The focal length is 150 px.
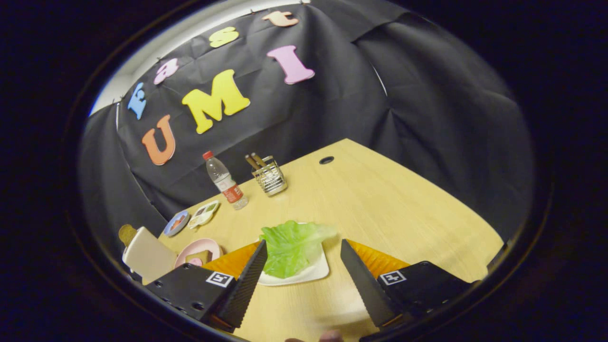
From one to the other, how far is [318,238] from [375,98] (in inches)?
32.63

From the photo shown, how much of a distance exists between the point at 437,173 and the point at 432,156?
98mm

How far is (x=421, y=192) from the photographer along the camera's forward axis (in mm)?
244

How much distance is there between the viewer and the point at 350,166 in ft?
1.488

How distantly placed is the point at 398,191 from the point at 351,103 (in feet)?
2.184

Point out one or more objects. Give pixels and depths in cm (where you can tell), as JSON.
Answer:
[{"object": "brownish slice", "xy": [127, 233]}, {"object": "pale toaster", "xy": [148, 256]}, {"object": "pink plate", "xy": [202, 247], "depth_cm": 30.6}, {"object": "plastic water bottle", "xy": [226, 181]}, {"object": "blue dish", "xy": [176, 223]}, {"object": "table", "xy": [403, 213], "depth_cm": 22.3}]

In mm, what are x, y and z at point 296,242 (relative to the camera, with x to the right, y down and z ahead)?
(-20, 134, 236)

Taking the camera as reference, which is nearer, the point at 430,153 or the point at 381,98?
the point at 430,153

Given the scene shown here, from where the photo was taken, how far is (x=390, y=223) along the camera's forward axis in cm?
22.0

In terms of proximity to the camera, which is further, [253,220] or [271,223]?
[253,220]

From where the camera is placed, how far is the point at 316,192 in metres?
0.399

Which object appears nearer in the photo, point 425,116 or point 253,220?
point 253,220

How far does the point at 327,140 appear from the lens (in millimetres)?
844

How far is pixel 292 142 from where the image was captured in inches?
32.06

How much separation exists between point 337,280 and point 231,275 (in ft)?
0.535

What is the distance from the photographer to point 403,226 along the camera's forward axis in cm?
20.2

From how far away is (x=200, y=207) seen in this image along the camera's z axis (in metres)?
0.648

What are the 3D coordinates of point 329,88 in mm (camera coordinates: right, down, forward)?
(114, -534, 710)
